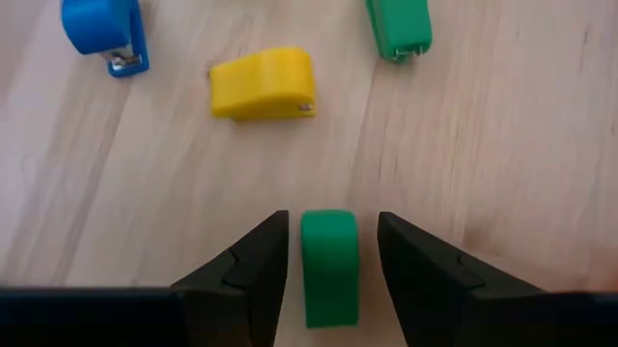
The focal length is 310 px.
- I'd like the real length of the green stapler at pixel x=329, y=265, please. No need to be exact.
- 36 mm
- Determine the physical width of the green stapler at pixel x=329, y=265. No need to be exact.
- 17 mm
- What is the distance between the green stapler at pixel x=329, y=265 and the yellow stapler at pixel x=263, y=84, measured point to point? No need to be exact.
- 62 mm
